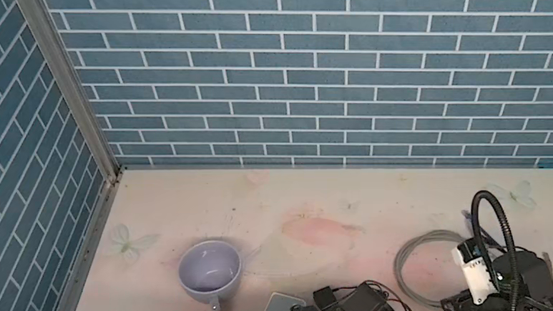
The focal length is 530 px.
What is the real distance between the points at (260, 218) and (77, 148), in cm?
42.5
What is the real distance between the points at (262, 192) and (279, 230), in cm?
13.0
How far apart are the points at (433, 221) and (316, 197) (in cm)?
26.7
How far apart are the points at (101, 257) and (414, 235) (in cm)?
65.5
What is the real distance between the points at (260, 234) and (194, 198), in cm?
19.5
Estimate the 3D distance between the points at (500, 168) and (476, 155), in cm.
7.7
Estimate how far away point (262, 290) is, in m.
1.023
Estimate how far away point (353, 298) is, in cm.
73.1
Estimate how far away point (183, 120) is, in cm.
117.5
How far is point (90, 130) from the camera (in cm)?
116.9
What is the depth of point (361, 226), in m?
1.137
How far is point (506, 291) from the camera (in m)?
0.674
